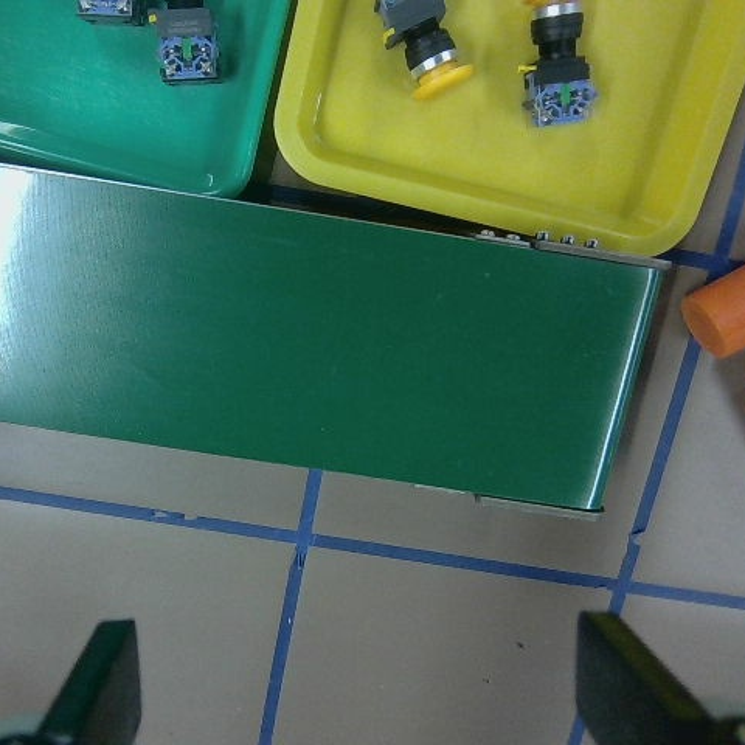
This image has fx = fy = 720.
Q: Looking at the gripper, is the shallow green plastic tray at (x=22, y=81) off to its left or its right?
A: Pretty sure it's left.
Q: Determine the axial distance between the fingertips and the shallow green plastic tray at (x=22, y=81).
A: 315 mm forward.
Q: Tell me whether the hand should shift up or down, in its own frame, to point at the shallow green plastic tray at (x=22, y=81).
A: Move up.
